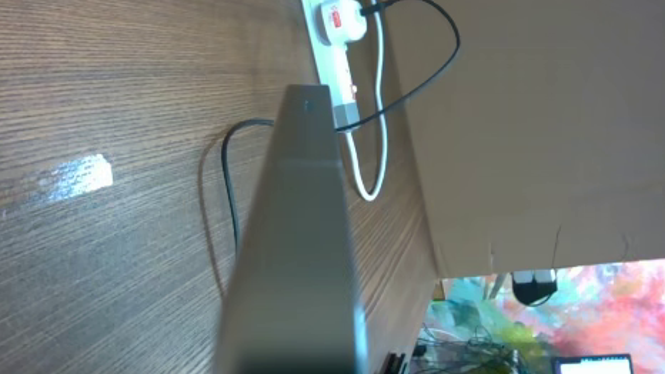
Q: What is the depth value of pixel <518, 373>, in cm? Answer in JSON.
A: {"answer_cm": 241.9}
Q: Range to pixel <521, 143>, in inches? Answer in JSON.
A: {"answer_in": 34.1}
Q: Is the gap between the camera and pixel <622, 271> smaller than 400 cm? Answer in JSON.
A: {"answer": true}
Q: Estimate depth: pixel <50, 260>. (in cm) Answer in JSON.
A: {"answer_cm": 20.8}
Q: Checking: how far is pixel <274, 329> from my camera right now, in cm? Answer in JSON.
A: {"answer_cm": 5.5}
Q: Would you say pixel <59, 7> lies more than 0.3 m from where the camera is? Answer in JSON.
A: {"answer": false}
